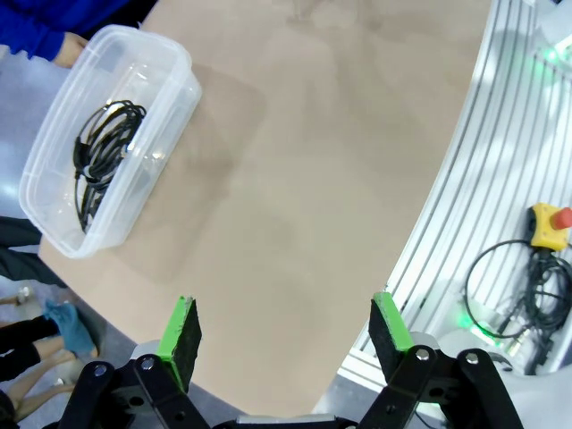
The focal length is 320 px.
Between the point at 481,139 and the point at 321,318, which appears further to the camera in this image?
the point at 481,139

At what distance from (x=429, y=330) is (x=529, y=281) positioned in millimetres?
222

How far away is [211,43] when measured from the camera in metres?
0.48

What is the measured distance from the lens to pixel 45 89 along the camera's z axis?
166.9cm

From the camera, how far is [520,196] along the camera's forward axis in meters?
0.52

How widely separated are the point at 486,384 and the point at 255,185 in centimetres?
40.8

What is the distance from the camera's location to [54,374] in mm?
1544

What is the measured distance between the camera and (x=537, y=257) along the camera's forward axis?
0.49 m

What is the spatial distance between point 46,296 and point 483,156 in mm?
2210

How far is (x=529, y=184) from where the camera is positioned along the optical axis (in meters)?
0.52

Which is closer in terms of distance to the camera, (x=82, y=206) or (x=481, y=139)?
(x=82, y=206)

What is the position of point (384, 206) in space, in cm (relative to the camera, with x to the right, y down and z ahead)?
(13.6, -2.0, 42.6)

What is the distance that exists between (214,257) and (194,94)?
247mm

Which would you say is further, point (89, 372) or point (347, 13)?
point (347, 13)

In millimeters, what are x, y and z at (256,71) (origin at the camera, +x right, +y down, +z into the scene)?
(-45, -233, 468)

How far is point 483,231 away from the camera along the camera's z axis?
534 millimetres

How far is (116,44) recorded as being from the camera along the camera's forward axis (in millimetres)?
422
